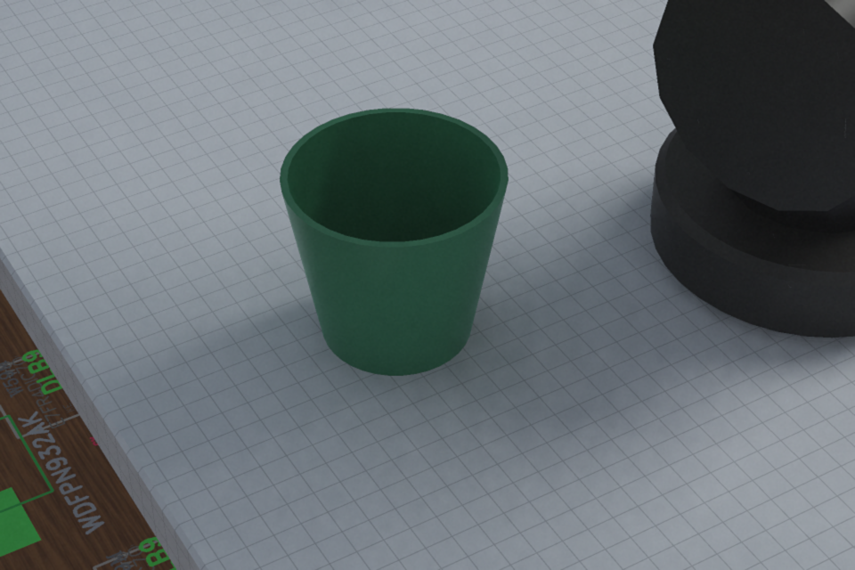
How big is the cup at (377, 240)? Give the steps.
Real span ≈ 10.5 cm
Edge pixels: (347, 363), (411, 109)
Span in the image = √((411 − 347)² + (363 − 109)²) = 262 px
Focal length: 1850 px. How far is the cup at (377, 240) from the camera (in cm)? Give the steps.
Distance = focal length × real span ÷ span in the image = 1850 × 10.5 ÷ 262 = 74.1 cm
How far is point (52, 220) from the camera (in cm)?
81.4
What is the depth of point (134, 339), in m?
0.755
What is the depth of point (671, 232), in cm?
76.9
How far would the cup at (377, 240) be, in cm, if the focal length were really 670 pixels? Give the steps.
Distance = focal length × real span ÷ span in the image = 670 × 10.5 ÷ 262 = 26.9 cm
